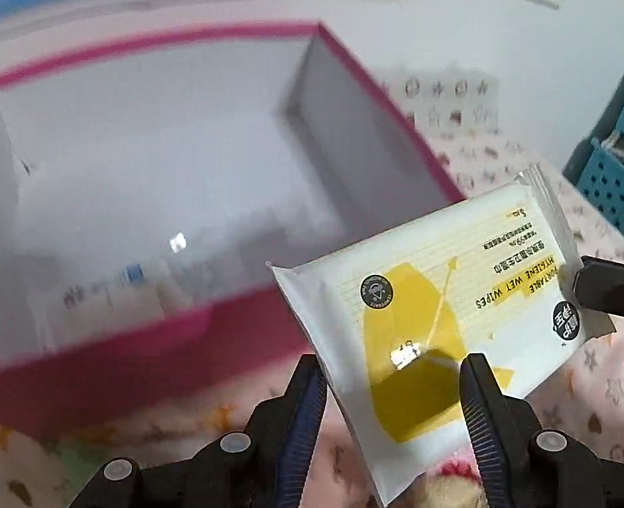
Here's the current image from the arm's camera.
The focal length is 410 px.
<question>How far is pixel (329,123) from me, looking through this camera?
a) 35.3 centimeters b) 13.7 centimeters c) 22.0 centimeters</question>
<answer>a</answer>
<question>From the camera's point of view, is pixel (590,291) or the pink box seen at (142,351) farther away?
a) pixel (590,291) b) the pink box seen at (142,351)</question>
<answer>b</answer>
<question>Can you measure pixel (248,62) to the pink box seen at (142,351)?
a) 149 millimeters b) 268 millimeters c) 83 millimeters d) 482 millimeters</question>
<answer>b</answer>
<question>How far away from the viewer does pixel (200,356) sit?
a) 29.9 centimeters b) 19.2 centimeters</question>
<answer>b</answer>
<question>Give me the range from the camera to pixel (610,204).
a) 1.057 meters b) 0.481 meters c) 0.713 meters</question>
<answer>c</answer>
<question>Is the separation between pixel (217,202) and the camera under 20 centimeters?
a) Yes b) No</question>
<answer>b</answer>
